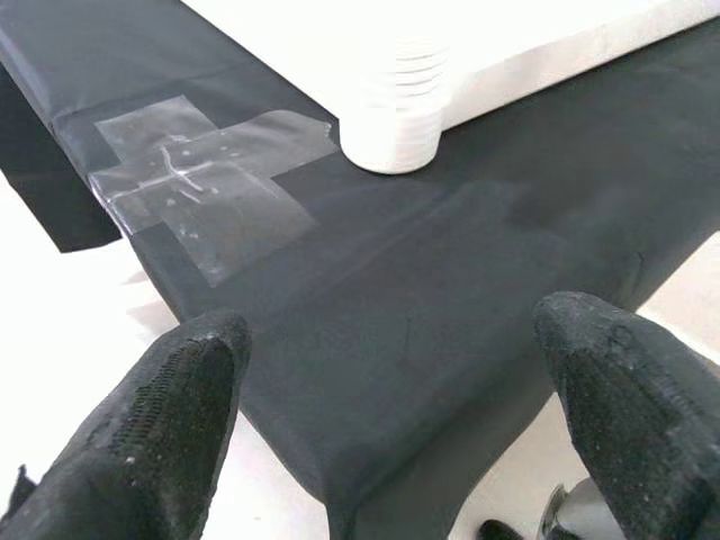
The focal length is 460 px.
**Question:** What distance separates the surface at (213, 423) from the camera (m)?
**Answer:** Around 0.080m.

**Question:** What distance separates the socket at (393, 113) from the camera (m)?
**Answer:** Around 0.230m.

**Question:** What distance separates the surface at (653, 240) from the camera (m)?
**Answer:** Around 0.225m.

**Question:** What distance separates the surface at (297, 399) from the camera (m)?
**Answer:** Around 0.160m.

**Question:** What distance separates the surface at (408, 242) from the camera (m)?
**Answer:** Around 0.214m.

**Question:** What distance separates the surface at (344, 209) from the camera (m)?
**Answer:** Around 0.229m.

